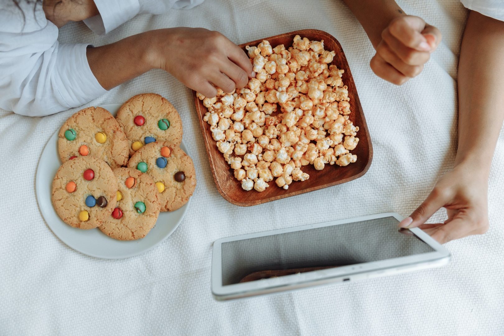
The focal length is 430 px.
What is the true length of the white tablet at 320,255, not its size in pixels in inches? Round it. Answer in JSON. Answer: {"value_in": 10}
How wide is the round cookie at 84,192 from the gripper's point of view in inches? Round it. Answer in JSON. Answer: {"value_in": 3}
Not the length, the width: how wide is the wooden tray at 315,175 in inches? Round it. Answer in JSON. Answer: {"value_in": 8}
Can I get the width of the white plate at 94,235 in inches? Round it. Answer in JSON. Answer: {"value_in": 7}
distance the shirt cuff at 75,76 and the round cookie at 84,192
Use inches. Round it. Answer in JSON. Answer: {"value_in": 6}
